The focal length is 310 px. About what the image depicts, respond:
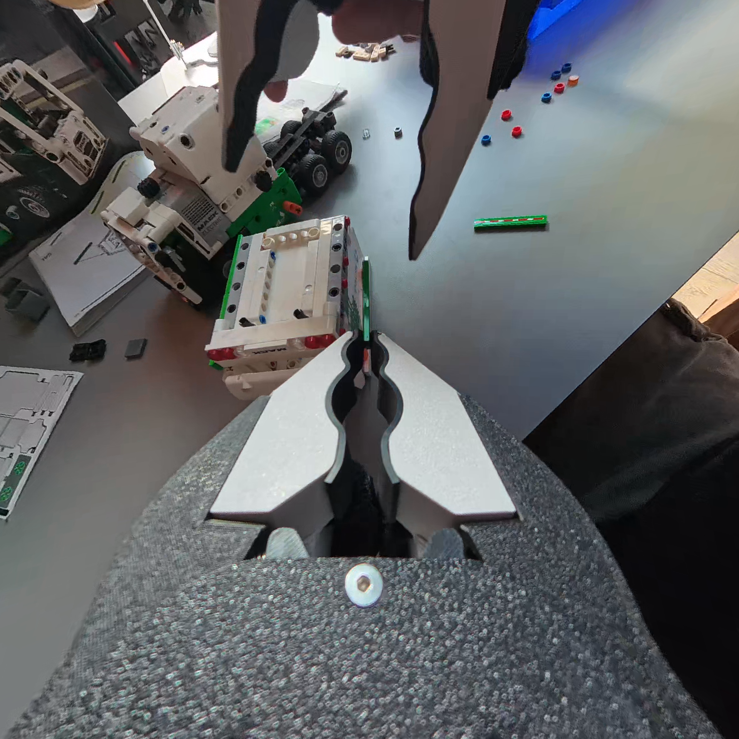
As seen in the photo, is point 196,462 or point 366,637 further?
point 196,462

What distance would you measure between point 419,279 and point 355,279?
0.055 meters

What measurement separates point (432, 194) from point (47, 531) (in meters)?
0.328

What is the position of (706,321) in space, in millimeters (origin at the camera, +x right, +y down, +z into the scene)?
(797, -113, 733)

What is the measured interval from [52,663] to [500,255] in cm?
37.9

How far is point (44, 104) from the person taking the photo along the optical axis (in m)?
0.321

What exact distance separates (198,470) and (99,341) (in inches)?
11.51

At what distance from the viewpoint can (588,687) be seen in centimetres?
4.0

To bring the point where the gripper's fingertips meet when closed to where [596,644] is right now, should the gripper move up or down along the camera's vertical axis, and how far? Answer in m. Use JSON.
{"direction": "down", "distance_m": 0.053}

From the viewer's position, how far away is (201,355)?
0.249 meters

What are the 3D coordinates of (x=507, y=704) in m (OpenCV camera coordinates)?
(0.017, 0.042, 0.039)

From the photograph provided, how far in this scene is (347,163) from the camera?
29.3cm

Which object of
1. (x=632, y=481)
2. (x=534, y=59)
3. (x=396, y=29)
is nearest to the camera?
(x=396, y=29)

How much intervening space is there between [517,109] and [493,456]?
332mm

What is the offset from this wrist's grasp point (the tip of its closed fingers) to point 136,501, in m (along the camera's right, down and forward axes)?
(-0.159, 0.104, 0.059)

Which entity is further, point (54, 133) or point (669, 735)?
point (54, 133)

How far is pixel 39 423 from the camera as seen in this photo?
0.259 m

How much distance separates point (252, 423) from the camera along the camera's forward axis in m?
0.086

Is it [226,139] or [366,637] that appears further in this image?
[226,139]

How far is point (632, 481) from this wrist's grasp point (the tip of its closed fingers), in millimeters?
274

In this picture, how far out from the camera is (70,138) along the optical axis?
0.347m

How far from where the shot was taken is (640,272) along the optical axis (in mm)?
189

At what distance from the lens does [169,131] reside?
0.198 m

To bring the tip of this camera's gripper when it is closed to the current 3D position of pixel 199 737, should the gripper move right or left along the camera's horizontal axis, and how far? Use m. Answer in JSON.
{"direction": "left", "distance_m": 0.020}

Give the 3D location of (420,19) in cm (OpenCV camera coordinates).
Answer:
(2.3, -15.9, 14.1)

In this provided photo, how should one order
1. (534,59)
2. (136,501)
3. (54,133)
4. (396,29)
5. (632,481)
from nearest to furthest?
(396,29), (136,501), (632,481), (534,59), (54,133)

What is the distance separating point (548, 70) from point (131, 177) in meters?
0.442
